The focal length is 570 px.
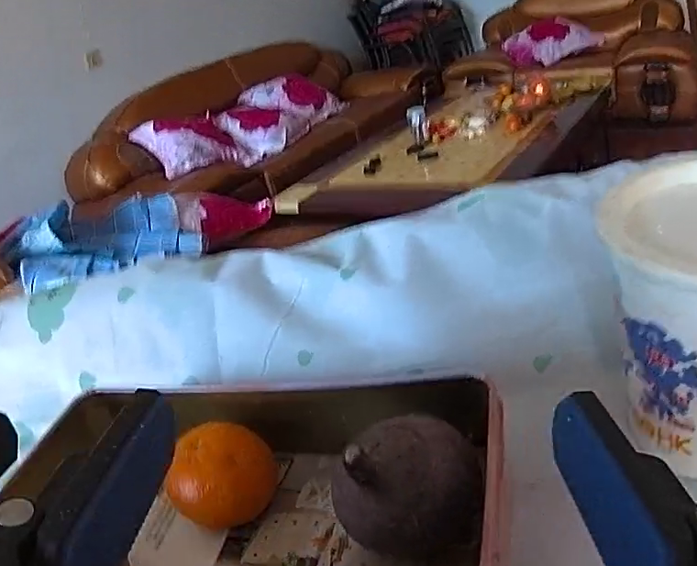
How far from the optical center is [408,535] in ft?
0.549

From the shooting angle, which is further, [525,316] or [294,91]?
[294,91]

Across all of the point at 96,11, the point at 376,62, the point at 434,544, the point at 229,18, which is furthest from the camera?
the point at 376,62

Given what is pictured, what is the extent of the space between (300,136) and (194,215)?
49.15 inches

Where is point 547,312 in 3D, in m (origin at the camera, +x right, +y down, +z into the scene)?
(0.095, 0.015, 0.257)

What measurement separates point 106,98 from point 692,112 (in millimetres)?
3146

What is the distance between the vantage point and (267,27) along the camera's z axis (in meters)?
3.531

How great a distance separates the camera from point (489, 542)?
0.447 feet

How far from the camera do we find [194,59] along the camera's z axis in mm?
3096

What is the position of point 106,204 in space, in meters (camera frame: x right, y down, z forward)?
(-1.019, -0.319, 2.206)

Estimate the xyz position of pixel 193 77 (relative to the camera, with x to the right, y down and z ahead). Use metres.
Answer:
(-0.853, -1.112, 2.861)

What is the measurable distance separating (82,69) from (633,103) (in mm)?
2936

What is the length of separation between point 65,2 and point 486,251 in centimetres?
297.6

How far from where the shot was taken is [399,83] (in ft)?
10.697

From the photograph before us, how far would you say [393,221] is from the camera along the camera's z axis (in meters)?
0.311

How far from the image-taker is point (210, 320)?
0.302 m

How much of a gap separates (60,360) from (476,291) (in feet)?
0.829

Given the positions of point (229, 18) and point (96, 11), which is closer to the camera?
point (96, 11)

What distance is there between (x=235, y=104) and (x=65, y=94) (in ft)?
3.053

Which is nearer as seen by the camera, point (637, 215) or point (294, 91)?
point (637, 215)

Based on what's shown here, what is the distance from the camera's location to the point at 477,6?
3.830 m

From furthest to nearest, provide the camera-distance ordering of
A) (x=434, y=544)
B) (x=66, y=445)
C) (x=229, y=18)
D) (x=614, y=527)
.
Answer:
(x=229, y=18)
(x=66, y=445)
(x=434, y=544)
(x=614, y=527)

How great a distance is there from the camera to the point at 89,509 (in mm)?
75
